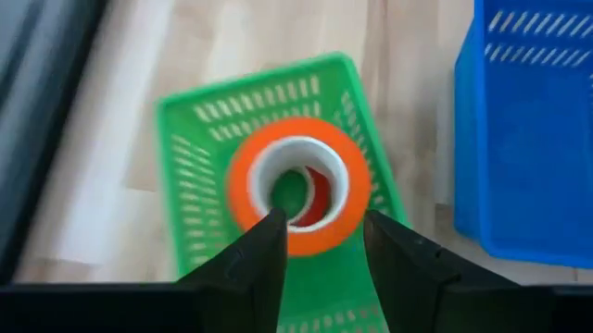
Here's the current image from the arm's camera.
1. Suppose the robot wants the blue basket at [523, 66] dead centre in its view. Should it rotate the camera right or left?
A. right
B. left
A.
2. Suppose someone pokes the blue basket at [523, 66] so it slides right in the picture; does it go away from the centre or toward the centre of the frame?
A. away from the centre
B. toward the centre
A.
